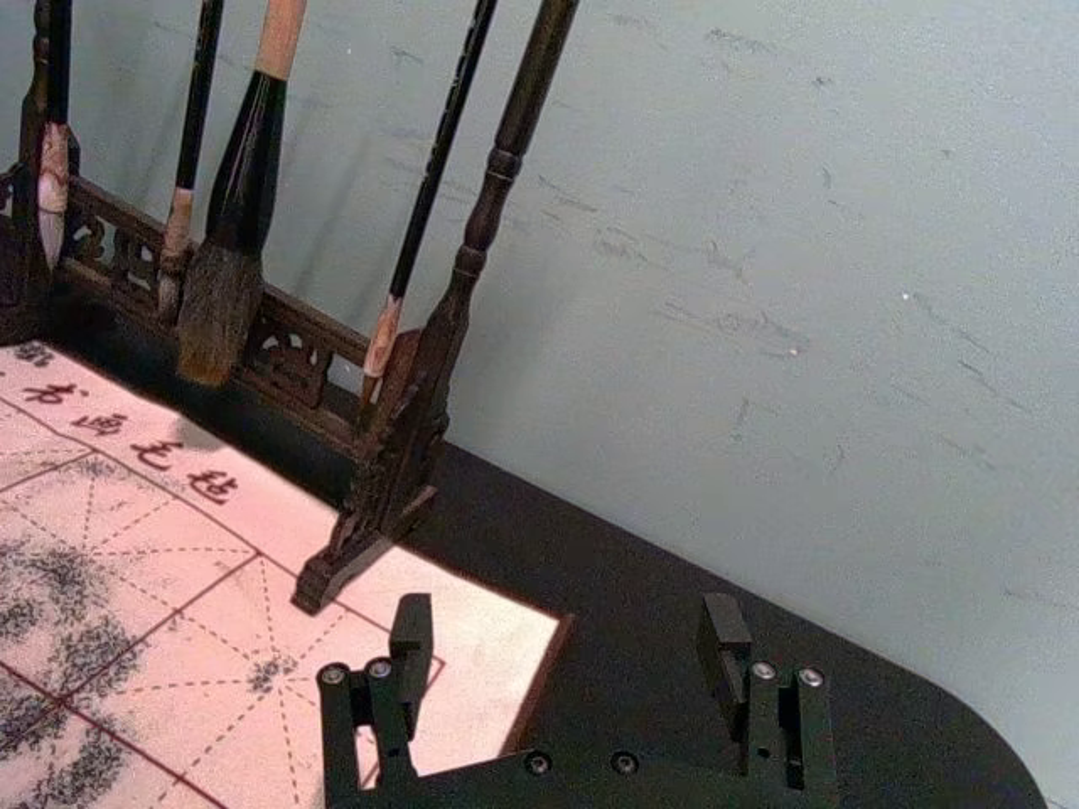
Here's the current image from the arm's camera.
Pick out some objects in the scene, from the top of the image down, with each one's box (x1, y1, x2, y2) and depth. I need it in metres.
1. calligraphy brush: [177, 0, 305, 388]; 0.288 m
2. calligraphy brush: [158, 0, 224, 322]; 0.309 m
3. calligraphy brush: [37, 0, 72, 270]; 0.330 m
4. dark wooden brush stand: [0, 0, 575, 613]; 0.408 m
5. white calligraphy mat: [0, 342, 560, 809]; 0.252 m

